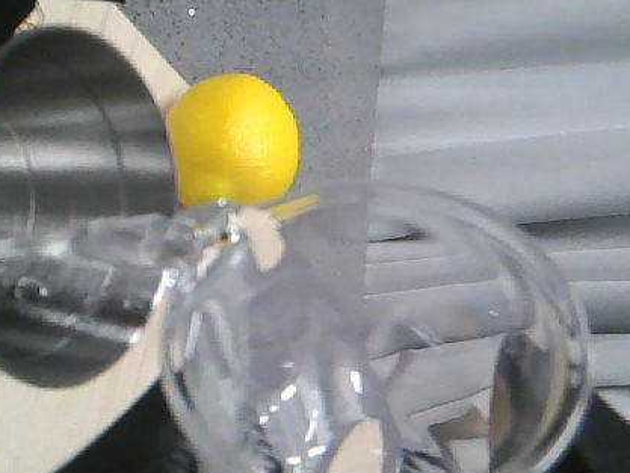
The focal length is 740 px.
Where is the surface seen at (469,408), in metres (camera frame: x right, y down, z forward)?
(0.029, 0.033, 0.141)

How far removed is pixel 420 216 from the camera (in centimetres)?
12.3

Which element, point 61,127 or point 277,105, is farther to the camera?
point 277,105

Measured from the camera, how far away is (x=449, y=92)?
77.1cm

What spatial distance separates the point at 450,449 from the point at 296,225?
0.058 m

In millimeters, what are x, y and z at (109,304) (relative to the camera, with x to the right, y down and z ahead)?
(-30, 10, 113)

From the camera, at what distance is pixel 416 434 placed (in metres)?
0.137

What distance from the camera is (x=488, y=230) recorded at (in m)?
0.128

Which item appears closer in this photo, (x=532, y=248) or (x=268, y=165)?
(x=532, y=248)

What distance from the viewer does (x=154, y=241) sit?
11.1cm

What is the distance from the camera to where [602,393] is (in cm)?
57.5

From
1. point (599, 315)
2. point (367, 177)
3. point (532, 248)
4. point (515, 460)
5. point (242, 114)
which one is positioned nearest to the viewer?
point (515, 460)

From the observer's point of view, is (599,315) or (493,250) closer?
(493,250)

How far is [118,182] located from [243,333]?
33 millimetres

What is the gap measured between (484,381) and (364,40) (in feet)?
2.106

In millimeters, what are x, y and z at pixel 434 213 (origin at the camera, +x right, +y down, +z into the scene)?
(20, -4, 122)

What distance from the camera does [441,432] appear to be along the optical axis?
5.47 inches

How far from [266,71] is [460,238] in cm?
42.3

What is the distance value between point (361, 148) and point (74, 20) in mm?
430

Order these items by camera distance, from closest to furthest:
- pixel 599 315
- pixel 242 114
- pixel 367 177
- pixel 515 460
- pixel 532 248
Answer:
1. pixel 515 460
2. pixel 532 248
3. pixel 242 114
4. pixel 599 315
5. pixel 367 177

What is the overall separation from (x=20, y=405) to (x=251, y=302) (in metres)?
0.210

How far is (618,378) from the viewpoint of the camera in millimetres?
572

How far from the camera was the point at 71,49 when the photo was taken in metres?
0.101
